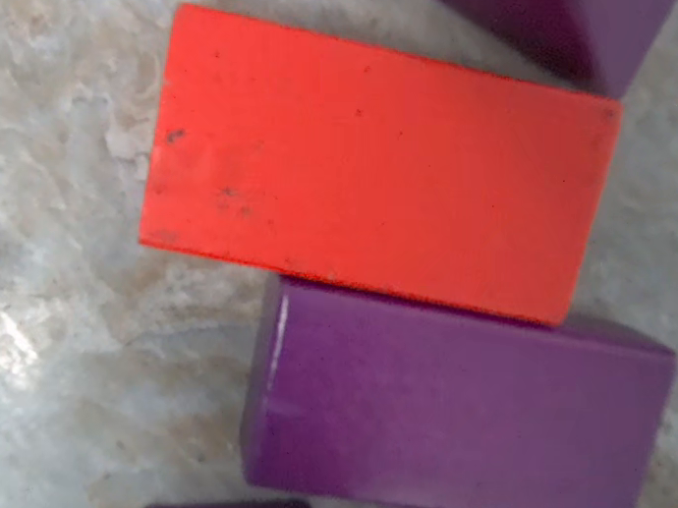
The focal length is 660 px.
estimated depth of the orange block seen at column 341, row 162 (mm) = 84
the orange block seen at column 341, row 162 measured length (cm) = 5.8
